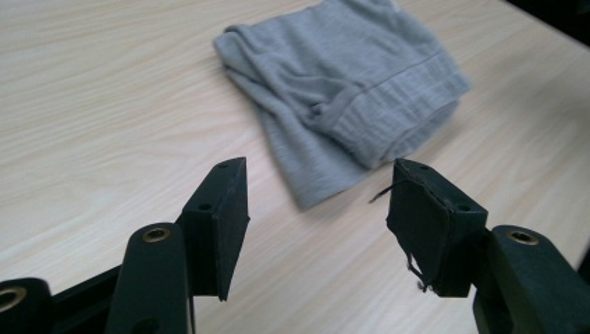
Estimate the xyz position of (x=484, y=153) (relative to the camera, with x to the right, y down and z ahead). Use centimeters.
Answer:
(17.4, -1.2, 27.5)

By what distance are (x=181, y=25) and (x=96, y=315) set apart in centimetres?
30.9

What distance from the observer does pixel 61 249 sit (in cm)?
17.1

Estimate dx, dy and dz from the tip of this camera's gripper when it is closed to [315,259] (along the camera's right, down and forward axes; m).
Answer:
(0.003, 0.052, 0.079)

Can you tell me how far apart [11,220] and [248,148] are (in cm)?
14.9

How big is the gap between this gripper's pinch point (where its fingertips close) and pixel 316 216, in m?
0.10

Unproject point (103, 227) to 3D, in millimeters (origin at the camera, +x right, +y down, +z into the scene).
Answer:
(-116, 37, 181)

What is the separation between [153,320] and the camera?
49 millimetres

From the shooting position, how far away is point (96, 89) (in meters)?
0.24

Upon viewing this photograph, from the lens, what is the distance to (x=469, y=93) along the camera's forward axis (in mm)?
323

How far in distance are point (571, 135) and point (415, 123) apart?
219mm

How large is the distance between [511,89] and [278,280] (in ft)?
1.12

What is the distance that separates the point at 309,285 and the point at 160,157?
0.14 meters

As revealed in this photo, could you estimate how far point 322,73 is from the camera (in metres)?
0.24

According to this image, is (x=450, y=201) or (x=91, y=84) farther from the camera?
(x=91, y=84)

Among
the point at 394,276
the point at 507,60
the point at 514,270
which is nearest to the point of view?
the point at 514,270

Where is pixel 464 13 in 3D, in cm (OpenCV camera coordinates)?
(24.6, -22.4, 43.6)

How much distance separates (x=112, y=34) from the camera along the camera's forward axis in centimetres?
28.0

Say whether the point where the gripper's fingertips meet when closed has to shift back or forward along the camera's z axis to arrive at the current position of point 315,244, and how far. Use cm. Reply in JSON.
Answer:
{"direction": "forward", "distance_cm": 8.5}

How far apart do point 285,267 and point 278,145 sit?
89 millimetres

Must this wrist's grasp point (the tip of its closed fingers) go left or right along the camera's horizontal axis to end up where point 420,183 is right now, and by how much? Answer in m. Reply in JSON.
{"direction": "right", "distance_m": 0.026}

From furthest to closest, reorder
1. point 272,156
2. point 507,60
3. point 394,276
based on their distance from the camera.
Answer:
point 507,60 > point 272,156 > point 394,276

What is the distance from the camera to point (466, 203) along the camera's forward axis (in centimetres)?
7.5

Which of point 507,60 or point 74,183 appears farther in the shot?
point 507,60

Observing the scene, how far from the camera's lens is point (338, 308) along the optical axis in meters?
0.18

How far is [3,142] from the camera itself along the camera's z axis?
201 mm
